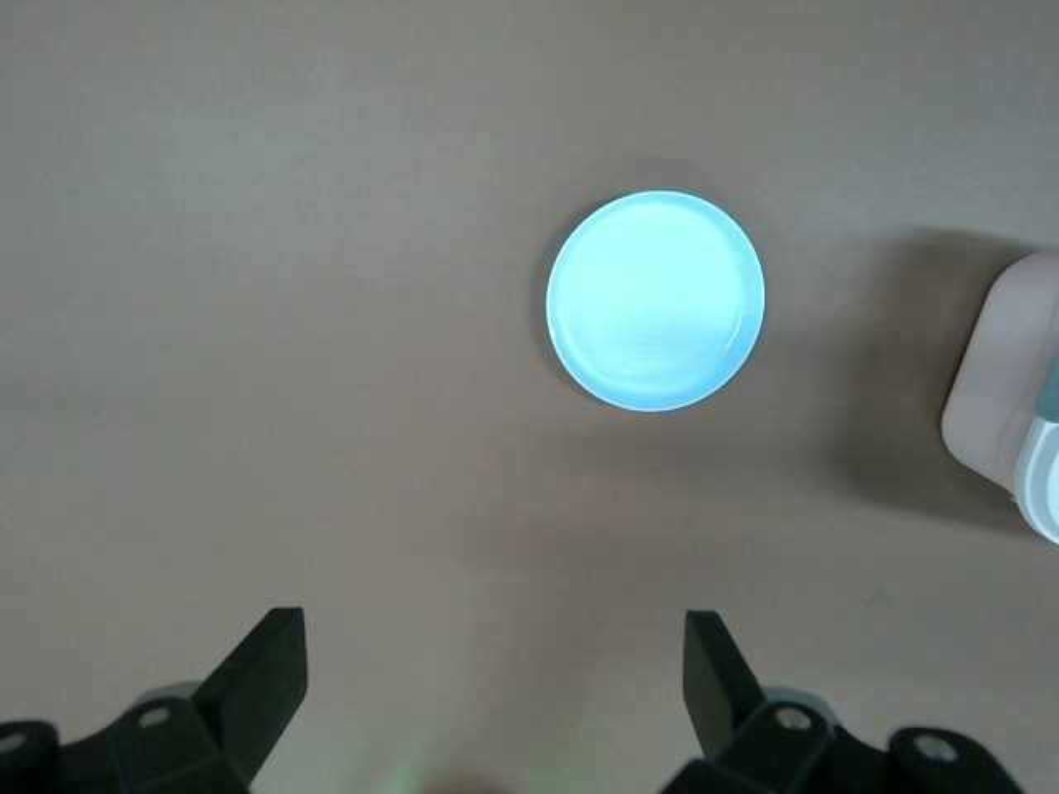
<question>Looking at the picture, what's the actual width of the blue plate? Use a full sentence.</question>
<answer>The span of the blue plate from edge to edge is 185 mm.</answer>
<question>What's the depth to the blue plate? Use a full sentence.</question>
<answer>In this image, the depth of the blue plate is roughly 553 mm.</answer>
